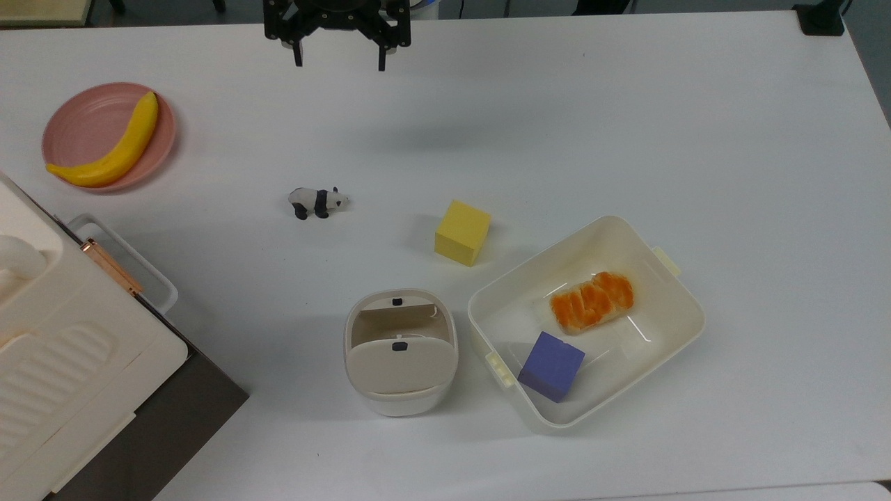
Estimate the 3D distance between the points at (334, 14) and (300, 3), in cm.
3.4
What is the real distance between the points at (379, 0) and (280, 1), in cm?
9.7
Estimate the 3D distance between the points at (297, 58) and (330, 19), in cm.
7.5
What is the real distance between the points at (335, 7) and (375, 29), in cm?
7.4
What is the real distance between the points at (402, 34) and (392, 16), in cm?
2.7
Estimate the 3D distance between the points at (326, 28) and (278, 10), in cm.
5.1
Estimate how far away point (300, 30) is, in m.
0.63
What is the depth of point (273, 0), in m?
0.60
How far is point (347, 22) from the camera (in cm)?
61.8
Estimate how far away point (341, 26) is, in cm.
63.5
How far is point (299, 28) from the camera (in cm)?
62.9
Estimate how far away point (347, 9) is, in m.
0.58
